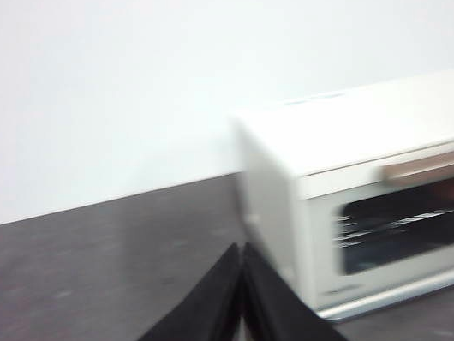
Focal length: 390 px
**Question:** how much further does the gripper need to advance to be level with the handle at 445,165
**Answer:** 21.7 centimetres more.

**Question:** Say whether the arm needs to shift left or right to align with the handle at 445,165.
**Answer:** Looks like right.

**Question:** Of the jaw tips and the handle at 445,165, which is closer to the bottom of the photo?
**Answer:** The jaw tips are closer to the bottom edge than the handle at 445,165.

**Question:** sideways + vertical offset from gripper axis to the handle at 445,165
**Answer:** The gripper should go 17.9 centimetres to the right and 5.5 centimetres down.

